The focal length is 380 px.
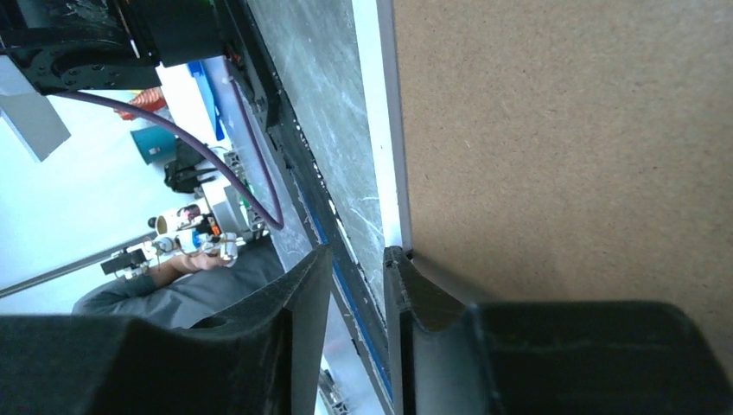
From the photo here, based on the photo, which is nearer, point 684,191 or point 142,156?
point 684,191

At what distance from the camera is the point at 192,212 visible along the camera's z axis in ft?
7.092

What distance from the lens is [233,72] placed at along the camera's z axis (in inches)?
13.21

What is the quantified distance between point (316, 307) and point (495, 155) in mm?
66

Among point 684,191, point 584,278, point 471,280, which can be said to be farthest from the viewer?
point 471,280

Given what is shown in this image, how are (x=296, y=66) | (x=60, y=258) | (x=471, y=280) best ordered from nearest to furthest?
(x=471, y=280) < (x=296, y=66) < (x=60, y=258)

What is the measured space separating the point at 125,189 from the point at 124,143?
284mm

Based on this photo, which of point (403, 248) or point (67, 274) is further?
point (67, 274)

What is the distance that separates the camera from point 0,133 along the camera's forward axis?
210.4cm

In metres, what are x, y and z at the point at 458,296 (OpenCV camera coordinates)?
(0.034, 0.036, 0.149)

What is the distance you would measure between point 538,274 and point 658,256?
0.034 metres

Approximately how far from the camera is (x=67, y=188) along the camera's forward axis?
219.1 cm

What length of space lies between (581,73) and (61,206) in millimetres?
2819

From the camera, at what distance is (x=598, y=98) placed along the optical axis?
0.070 metres

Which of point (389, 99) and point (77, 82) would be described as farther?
point (77, 82)

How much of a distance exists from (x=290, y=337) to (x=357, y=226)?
160 mm

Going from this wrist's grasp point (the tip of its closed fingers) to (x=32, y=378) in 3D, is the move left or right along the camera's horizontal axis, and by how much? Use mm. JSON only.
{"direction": "left", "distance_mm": 22}

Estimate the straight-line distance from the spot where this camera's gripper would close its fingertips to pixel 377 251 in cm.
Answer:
7.2

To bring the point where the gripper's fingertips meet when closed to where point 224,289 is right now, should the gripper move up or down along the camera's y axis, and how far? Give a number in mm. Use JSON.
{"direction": "down", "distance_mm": 184}

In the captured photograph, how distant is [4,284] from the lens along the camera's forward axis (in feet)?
6.897

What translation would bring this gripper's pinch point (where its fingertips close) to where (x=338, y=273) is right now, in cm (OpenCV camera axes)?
(-2.4, 3.9, 17.0)

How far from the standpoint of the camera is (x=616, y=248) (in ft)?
0.258

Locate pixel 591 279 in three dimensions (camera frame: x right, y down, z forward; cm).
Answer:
(5.1, 1.7, 8.7)

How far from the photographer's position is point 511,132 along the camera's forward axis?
92mm

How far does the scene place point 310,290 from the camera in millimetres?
99

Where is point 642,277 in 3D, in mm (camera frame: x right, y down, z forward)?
(55, 15, 76)

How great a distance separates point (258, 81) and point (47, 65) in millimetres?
131
